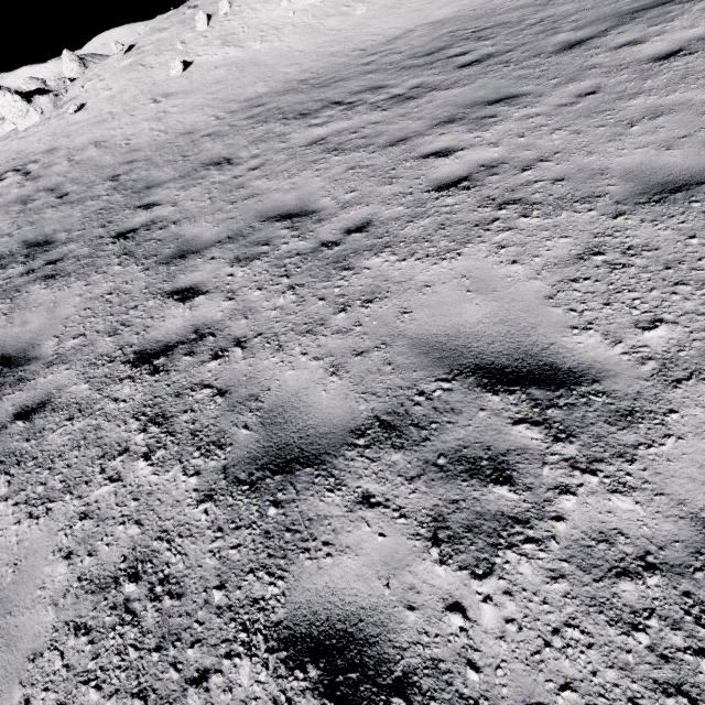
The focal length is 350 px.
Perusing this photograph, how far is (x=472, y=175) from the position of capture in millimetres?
4512

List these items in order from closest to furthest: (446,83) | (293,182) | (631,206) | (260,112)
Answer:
(631,206), (293,182), (446,83), (260,112)

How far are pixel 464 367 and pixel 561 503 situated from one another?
3.46 ft

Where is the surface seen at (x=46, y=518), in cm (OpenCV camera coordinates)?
(-234, 127, 269)

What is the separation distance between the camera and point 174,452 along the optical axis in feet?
9.20

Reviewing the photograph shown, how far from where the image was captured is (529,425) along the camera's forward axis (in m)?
2.20

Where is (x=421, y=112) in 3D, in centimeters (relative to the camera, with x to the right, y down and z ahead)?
(131, -455, 670)

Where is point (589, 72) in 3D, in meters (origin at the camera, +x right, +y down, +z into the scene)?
(3.83, -4.52, 5.68)

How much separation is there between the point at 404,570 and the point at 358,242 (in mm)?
3407

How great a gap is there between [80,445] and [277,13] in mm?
20293

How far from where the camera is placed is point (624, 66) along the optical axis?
5441 millimetres

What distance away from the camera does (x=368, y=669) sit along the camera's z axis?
1.63 meters

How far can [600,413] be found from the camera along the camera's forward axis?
212cm

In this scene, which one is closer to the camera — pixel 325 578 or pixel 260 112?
pixel 325 578

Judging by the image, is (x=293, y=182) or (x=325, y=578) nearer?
(x=325, y=578)

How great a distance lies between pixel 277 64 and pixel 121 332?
13808 mm

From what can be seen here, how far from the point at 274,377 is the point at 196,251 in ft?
10.5

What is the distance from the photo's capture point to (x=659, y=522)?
1.71 m

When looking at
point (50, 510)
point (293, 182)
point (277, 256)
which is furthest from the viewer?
point (293, 182)

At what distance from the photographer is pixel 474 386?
2494 millimetres

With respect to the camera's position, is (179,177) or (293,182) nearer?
(293,182)

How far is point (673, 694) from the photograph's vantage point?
136 centimetres

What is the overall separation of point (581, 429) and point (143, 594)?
2.80 m
